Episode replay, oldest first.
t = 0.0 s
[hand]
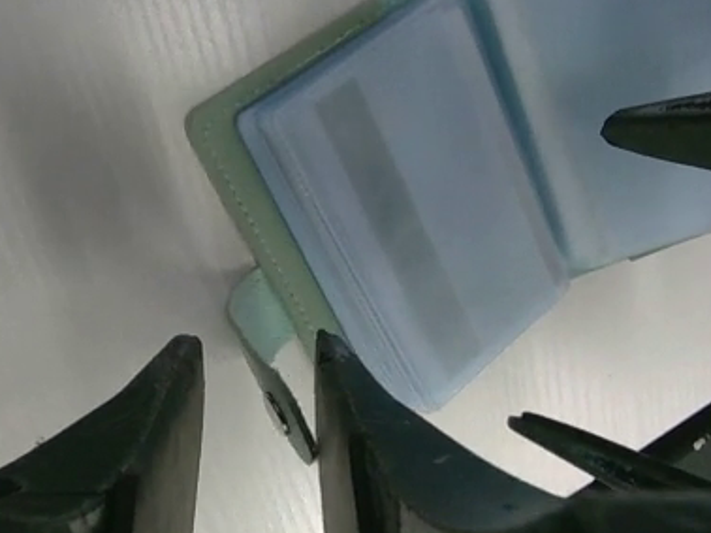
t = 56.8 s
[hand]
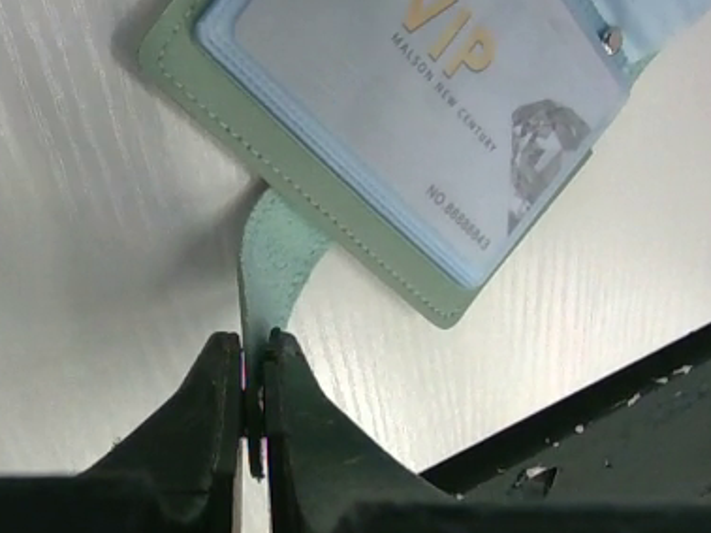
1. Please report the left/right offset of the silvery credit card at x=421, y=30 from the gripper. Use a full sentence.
The lateral move that lines the hand up with the silvery credit card at x=421, y=30 is 1.3 in to the right.
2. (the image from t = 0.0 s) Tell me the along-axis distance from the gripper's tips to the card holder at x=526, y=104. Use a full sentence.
The gripper's remaining advance to be level with the card holder at x=526, y=104 is 2.9 in.
